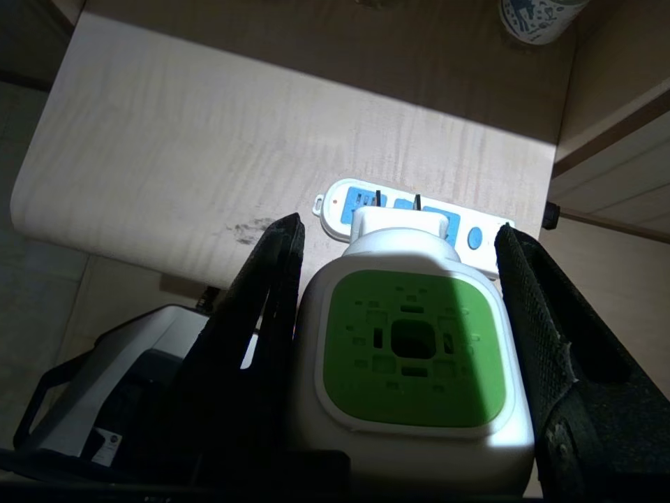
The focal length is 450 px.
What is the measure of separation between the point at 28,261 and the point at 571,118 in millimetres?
1280

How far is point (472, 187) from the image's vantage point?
0.414m

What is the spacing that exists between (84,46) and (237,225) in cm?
22.7

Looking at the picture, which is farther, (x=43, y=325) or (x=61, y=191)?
(x=43, y=325)

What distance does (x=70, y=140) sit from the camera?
42.2cm

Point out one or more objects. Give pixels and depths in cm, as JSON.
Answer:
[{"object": "power strip", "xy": [336, 205], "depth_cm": 38.6}]

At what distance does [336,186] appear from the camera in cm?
38.8

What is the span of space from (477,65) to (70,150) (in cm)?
39.4

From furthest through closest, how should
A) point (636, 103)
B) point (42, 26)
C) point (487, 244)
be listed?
point (42, 26), point (487, 244), point (636, 103)

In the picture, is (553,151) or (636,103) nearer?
(636,103)

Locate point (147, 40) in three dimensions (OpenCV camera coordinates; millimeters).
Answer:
(-179, -202, 438)

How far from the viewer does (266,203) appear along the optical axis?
0.413 metres

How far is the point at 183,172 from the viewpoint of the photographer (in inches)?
16.48

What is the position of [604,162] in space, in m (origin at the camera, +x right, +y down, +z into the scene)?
(0.531, -0.176, 0.847)

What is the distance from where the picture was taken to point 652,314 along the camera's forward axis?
1181mm

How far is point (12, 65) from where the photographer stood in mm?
1079

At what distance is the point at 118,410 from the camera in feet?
3.122

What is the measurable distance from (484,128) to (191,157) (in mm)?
278
